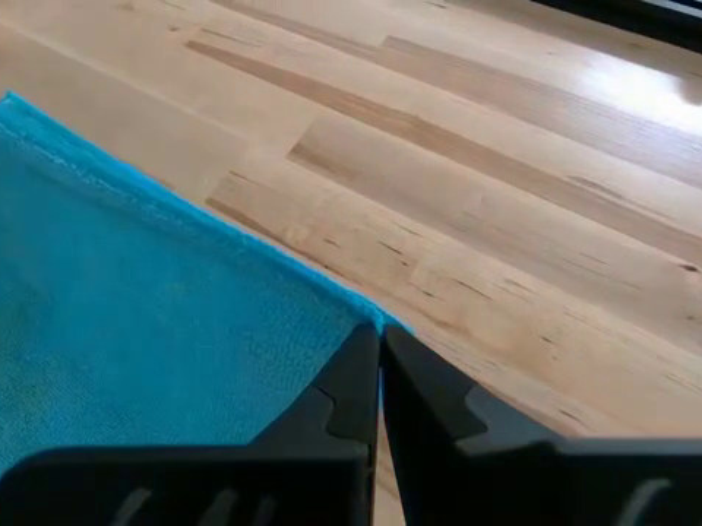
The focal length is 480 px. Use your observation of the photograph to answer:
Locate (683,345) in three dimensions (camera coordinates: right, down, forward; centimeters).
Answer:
(15.2, 3.8, 22.0)

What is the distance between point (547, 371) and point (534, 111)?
0.153 metres

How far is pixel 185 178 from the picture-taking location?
0.876ft

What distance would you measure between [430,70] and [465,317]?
0.529ft

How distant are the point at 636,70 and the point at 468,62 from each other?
0.101 m

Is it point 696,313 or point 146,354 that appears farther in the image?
point 696,313

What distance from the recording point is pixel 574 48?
11.84 inches

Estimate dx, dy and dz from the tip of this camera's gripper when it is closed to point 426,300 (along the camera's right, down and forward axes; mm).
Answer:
(29, 0, 123)

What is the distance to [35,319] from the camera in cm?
20.0

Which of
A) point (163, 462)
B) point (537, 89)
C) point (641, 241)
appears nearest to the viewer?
point (163, 462)

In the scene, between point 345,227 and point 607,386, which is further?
point 345,227

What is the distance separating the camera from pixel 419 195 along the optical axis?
258 mm

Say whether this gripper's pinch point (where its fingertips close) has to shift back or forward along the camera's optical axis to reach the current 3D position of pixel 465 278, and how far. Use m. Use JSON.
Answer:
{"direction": "forward", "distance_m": 0.128}

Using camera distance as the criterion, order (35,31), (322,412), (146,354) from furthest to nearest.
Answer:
(35,31) > (146,354) > (322,412)

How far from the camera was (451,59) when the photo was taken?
0.300m

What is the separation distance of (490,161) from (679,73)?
135 mm

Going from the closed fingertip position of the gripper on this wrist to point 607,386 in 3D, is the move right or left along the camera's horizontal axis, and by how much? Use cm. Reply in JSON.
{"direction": "right", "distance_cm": 10.6}

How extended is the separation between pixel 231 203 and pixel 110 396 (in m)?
0.117

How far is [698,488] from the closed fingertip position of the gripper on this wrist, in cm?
7.6

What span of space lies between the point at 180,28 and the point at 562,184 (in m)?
0.266

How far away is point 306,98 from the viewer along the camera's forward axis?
290 millimetres

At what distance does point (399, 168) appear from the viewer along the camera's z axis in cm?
26.6

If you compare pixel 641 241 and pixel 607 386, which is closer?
pixel 607 386

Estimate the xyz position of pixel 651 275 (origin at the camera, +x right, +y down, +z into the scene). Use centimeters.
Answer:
(14.7, 0.6, 23.5)

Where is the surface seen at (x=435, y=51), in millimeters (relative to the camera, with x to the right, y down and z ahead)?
(53, -134, 303)

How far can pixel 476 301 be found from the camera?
0.232 m

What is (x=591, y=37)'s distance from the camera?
0.305 meters
